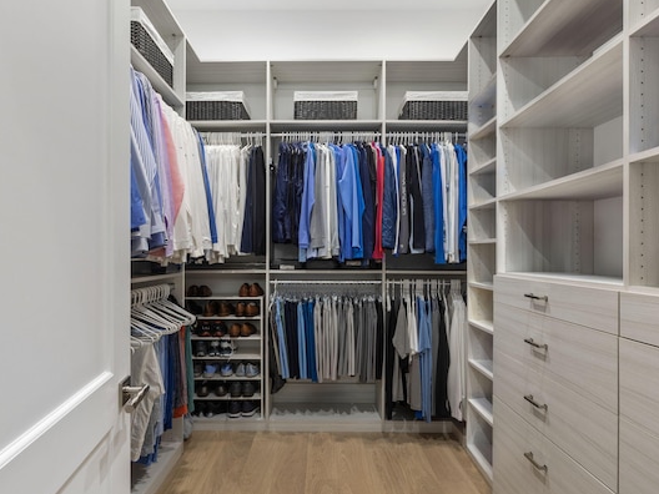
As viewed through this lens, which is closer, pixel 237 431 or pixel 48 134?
pixel 48 134

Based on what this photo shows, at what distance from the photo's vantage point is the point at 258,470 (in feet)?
6.98

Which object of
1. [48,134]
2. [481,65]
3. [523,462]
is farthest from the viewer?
[481,65]

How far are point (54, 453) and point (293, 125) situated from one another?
2.47 m

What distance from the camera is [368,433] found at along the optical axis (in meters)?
2.58

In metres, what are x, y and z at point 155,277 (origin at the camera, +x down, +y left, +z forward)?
(0.16, 0.91, 1.97)

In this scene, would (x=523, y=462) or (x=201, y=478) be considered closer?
(x=523, y=462)

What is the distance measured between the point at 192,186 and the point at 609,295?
1.74m

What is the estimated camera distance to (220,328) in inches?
102

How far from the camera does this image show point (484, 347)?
2.40 metres

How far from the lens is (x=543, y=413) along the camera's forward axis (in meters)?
1.42

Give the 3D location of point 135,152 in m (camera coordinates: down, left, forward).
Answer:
(-0.32, 0.66, 1.29)

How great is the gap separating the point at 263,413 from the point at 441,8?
329 cm

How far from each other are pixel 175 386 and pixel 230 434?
0.72 m

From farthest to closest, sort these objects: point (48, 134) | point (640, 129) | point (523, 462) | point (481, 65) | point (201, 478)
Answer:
point (481, 65) → point (201, 478) → point (523, 462) → point (640, 129) → point (48, 134)

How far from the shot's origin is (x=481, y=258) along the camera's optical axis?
7.93ft

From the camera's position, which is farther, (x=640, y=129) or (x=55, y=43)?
(x=640, y=129)

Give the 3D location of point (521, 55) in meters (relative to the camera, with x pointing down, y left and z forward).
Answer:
(-0.92, -0.91, 1.90)

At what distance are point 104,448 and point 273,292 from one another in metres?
1.97

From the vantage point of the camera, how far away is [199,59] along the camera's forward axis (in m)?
2.59

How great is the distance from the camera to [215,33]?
3.01 metres

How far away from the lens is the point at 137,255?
4.81ft

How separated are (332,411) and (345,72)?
2446 mm
